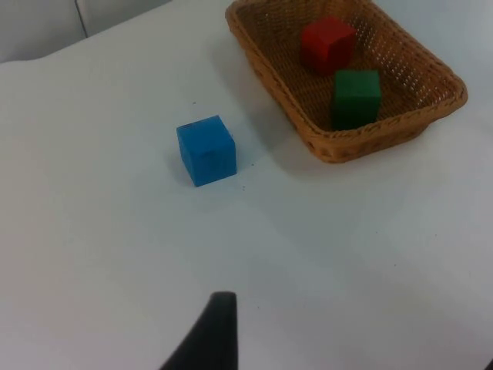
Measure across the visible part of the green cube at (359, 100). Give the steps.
True span ≈ 5.1 cm
Edge pixels: (333, 100), (380, 100)
Span in the image = 380 - 333 = 47 px
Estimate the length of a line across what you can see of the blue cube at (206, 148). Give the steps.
True span ≈ 6.7 cm
Edge pixels: (198, 121), (217, 180)
Span in the image = √((217 - 198)² + (180 - 121)²) = 62 px
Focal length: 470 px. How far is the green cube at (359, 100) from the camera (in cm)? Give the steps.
Depth = focal length × true span / span in the image = 470 × 5.1 / 47 = 51.0 cm
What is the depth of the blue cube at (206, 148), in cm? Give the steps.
Depth = focal length × true span / span in the image = 470 × 6.7 / 62 = 50.8 cm
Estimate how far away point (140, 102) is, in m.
0.616
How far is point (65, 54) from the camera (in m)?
0.689
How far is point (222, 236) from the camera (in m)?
0.479
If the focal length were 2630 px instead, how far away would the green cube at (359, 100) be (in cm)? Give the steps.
Depth = focal length × true span / span in the image = 2630 × 5.1 / 47 = 285.4 cm
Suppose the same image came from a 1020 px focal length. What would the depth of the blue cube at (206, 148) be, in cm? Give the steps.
Depth = focal length × true span / span in the image = 1020 × 6.7 / 62 = 110.2 cm
